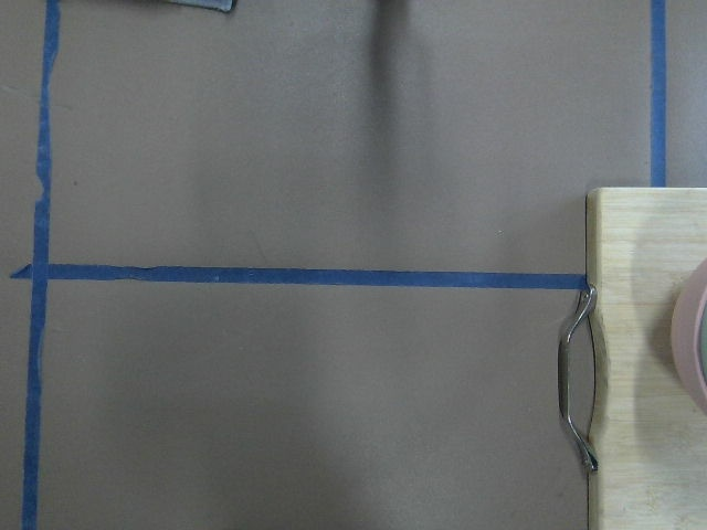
depth of pixel column 349, row 468
(in millimetres) 327
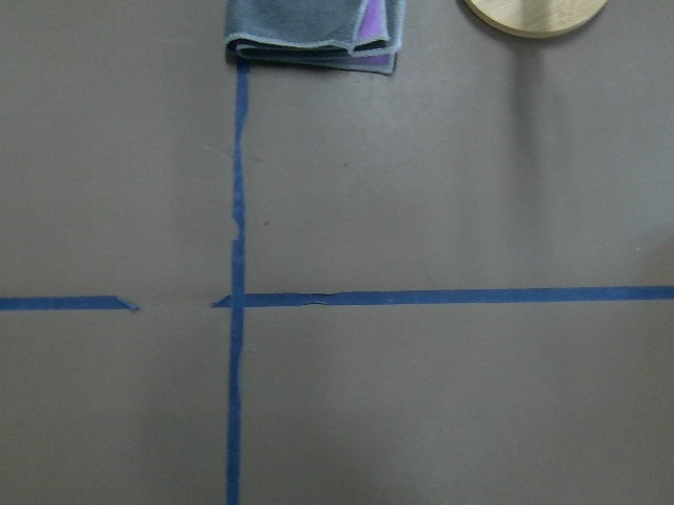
depth of pixel column 535, row 451
(in millimetres) 345
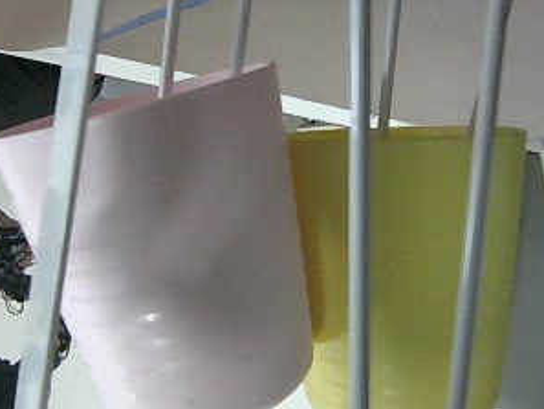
depth of pixel column 138, row 257
(in millimetres) 187
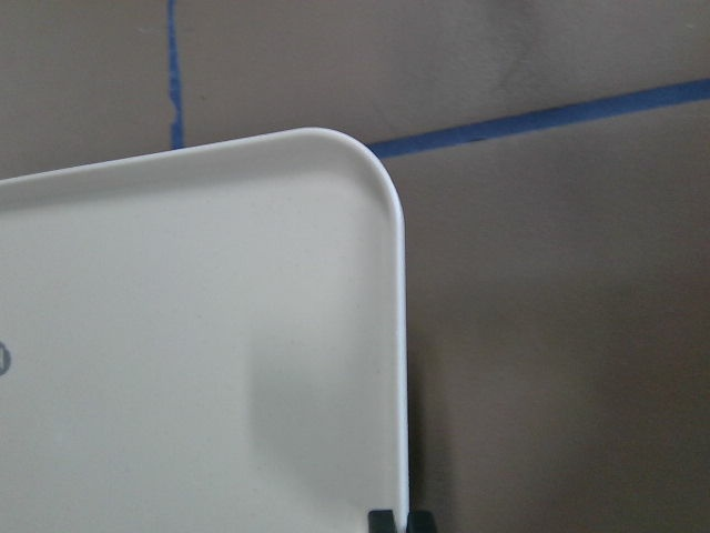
depth of pixel column 651, row 431
(in millimetres) 236
